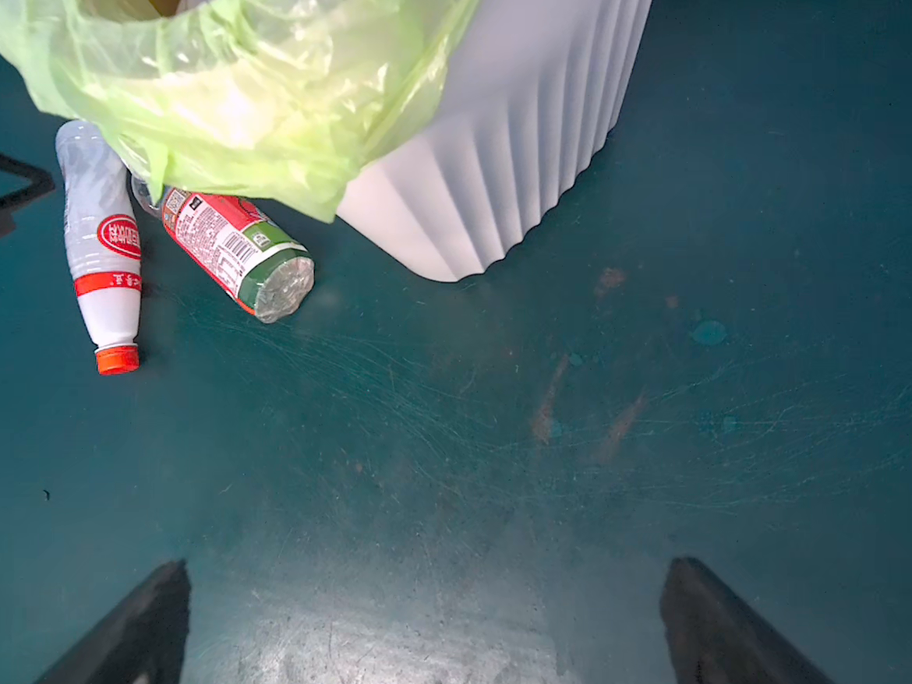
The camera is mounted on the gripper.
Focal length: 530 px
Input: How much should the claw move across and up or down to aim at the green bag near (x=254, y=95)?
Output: 3.1 cm to the left and 7.3 cm up should do it.
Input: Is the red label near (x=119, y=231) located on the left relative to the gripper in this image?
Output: Yes
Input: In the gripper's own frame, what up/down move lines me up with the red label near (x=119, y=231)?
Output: For the arm to point straight at the red label near (x=119, y=231), its up/down shift in gripper coordinates is 7.1 cm down.
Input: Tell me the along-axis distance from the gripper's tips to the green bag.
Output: The green bag: 4.6 cm.
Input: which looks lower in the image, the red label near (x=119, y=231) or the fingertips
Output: In the image, the fingertips appear lower than the red label near (x=119, y=231).
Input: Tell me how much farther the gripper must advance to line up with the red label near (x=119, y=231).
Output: Something like 35.5 cm.
